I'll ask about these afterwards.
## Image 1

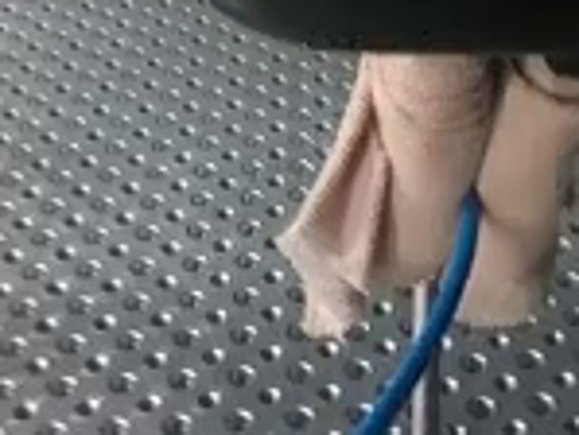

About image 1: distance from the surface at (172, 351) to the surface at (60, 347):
4.1 centimeters.
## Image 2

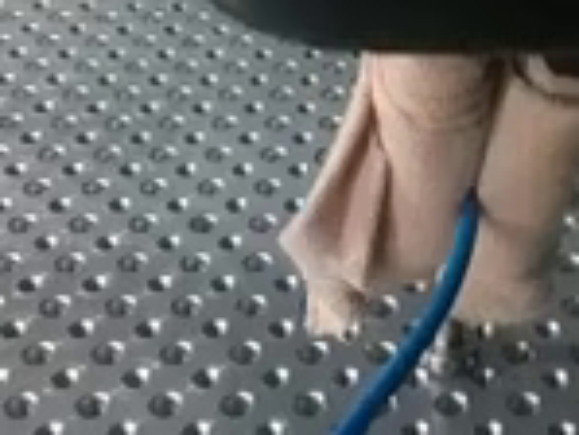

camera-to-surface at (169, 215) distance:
40.4 centimeters.
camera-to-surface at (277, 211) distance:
40.1 centimeters.
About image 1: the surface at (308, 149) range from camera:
51.1 centimeters.
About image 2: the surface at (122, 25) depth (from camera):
50.9 centimeters.
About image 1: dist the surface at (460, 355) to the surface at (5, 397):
15.4 centimeters.
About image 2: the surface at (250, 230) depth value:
39.5 centimeters.
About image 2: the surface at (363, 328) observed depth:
35.6 centimeters.
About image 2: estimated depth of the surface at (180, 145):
43.7 centimeters.
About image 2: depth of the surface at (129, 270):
38.9 centimeters.
